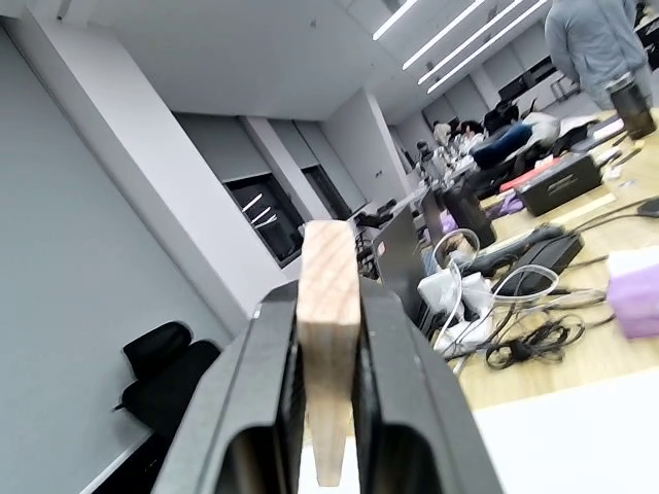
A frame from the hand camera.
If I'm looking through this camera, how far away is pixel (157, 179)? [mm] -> Approximately 1519 mm.
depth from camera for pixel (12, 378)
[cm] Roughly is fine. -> Its depth is about 106 cm.
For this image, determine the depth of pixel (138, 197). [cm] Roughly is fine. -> 156 cm or so.
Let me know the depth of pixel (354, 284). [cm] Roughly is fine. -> Approximately 8 cm.
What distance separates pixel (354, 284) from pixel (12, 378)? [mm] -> Around 1528 mm, point to point.
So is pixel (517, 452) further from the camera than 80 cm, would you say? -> No.
